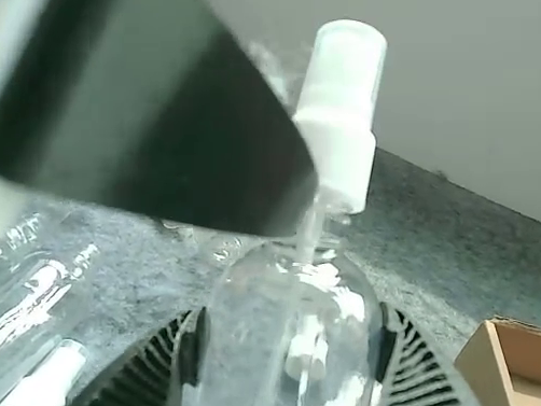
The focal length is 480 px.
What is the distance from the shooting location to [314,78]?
0.12 meters

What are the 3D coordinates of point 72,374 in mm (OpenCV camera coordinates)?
(-91, 79, 222)

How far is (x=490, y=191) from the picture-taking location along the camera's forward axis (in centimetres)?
46.1

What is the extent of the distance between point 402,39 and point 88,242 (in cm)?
31.2

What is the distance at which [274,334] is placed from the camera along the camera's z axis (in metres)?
0.11

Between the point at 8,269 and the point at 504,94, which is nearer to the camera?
the point at 8,269

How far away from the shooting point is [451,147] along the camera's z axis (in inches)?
18.05

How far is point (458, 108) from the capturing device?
0.44m

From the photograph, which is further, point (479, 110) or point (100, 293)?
point (479, 110)

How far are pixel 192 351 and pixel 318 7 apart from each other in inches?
15.92

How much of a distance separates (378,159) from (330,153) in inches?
14.55

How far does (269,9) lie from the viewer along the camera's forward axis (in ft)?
1.54

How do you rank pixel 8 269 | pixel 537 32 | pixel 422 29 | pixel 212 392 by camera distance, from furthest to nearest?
pixel 422 29
pixel 537 32
pixel 8 269
pixel 212 392

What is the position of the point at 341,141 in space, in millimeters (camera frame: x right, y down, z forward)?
(16, -14, 113)

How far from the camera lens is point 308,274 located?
4.55 inches

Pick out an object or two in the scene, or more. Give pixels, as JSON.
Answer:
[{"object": "clear bottle", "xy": [273, 397]}]

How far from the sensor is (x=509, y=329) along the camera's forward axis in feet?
0.91
